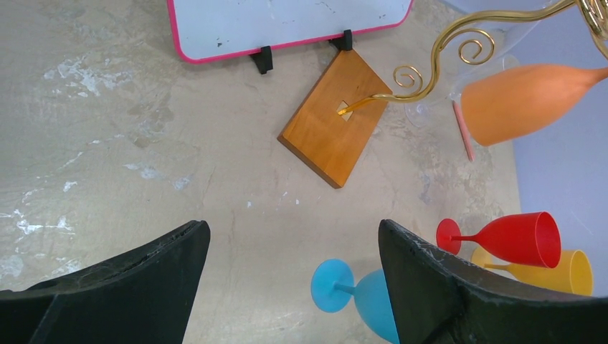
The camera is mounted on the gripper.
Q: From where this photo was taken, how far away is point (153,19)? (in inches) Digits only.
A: 14.7
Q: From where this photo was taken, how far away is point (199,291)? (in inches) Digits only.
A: 14.0
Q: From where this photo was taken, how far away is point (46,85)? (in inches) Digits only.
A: 12.2
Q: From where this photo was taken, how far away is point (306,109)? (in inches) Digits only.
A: 17.5
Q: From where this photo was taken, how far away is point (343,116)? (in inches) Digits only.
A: 18.8
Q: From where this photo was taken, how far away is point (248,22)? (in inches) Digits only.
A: 14.8
